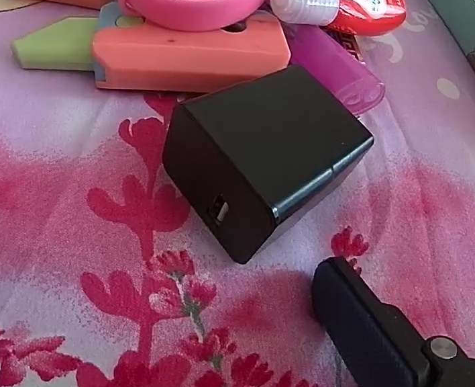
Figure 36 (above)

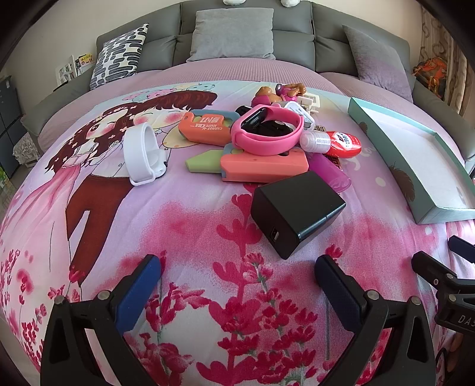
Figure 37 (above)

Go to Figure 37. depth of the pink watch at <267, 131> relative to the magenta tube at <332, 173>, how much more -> Roughly 3.8 cm farther from the camera.
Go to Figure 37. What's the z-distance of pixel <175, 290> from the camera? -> Around 9.4 cm.
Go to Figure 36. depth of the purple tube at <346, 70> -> 13.4 cm from the camera.
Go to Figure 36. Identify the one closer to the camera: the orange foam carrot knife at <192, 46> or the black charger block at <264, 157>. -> Should be the black charger block.
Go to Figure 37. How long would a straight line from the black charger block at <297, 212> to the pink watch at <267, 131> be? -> Estimated: 9.6 cm.
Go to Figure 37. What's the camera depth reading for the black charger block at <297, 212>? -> 9.7 cm, roughly.
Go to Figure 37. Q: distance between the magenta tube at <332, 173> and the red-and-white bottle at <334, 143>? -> About 3.6 cm apart.
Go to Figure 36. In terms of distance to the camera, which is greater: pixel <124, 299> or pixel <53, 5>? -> That would be pixel <53, 5>.
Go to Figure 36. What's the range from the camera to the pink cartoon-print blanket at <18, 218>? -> About 10.6 cm from the camera.
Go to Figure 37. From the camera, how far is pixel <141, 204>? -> About 13.4 cm.
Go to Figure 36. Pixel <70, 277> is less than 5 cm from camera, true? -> No
